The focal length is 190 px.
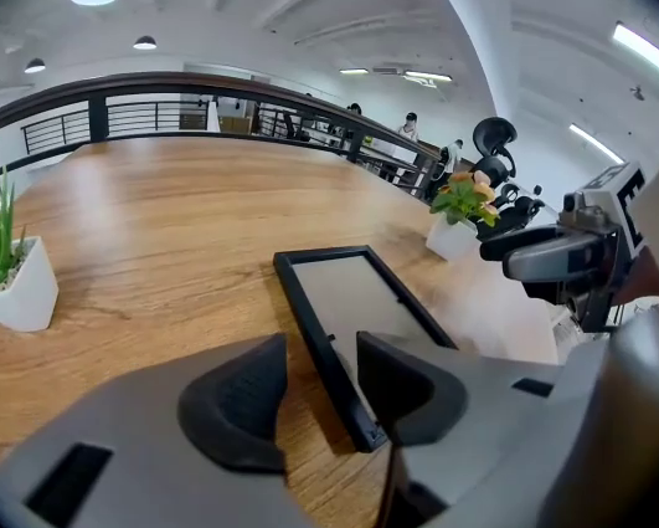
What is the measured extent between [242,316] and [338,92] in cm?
676.1

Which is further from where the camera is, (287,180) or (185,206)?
(287,180)

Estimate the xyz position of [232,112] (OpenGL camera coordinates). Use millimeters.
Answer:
(-2813, 4399, -4042)

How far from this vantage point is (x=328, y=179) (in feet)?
1.39

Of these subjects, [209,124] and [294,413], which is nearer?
[294,413]

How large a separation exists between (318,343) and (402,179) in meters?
2.49

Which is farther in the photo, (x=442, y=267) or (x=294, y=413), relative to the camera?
(x=442, y=267)

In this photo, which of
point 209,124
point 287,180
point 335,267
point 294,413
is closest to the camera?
point 294,413

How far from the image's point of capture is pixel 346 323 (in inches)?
5.30

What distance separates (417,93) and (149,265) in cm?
586.3

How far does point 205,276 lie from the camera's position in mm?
131

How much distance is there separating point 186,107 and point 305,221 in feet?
19.75

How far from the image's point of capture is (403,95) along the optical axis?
3.58m

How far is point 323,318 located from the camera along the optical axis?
13.2cm

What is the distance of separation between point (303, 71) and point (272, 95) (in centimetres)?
593.8

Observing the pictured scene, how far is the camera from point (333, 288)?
0.16m

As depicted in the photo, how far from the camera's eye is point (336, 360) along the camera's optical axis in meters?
0.11

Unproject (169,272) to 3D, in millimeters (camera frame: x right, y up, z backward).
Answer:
(-125, -10, -119)

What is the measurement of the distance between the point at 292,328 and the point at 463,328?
18.1 cm

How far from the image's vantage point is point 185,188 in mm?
211

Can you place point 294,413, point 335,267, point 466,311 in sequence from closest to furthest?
1. point 294,413
2. point 335,267
3. point 466,311

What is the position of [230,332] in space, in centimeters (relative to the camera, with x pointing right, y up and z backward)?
(-6.3, -4.5, -10.9)

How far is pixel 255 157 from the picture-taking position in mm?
409
